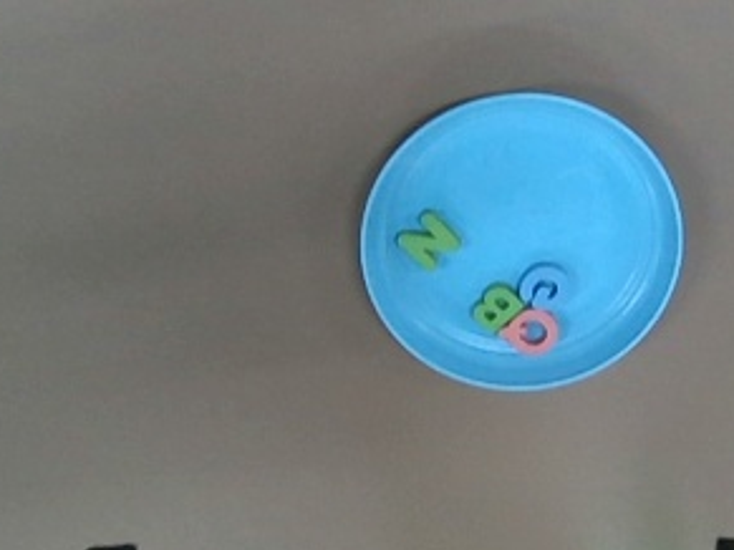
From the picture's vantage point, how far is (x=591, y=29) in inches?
22.00

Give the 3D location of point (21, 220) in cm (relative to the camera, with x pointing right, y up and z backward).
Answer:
(-21.4, 3.5, -64.2)

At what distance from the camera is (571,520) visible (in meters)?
0.71

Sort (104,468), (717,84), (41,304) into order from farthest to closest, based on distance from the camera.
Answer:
(104,468)
(41,304)
(717,84)

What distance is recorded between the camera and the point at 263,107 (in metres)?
0.60

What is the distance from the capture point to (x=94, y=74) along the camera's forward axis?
59.8cm

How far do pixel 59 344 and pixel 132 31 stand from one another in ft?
0.72

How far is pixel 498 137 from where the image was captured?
0.59m

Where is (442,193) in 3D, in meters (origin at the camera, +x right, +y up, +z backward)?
(0.048, 0.051, -0.606)

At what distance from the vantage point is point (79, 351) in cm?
67.8

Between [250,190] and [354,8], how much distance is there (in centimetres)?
13.2

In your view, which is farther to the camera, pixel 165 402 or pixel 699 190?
pixel 165 402

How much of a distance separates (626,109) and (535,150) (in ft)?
0.20

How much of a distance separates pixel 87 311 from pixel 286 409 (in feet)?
0.48

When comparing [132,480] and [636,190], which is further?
[132,480]

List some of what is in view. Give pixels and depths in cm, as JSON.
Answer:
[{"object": "blue plate", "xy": [563, 175], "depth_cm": 59.5}]

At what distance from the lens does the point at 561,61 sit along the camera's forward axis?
0.57m

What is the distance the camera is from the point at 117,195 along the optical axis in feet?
2.06
